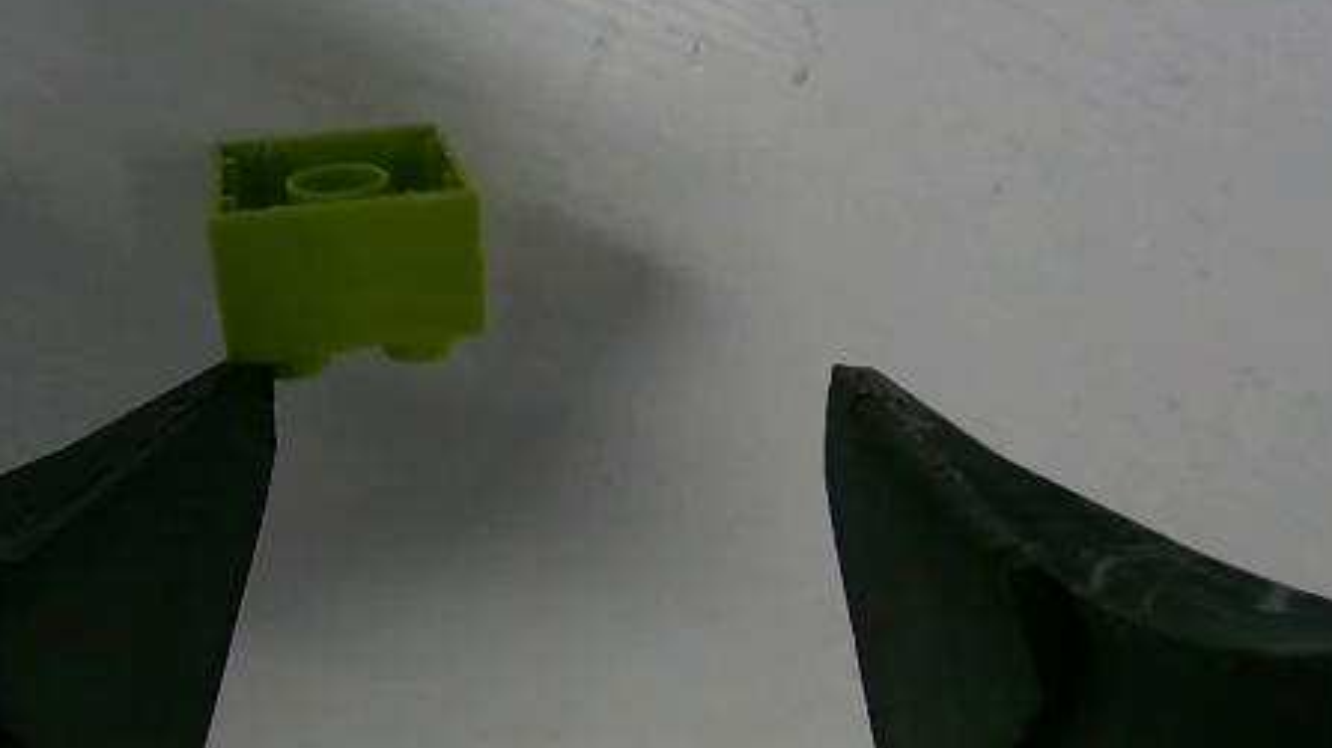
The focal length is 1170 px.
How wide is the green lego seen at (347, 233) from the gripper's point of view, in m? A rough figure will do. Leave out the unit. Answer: 0.03
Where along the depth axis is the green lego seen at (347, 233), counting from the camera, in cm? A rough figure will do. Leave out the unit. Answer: 14
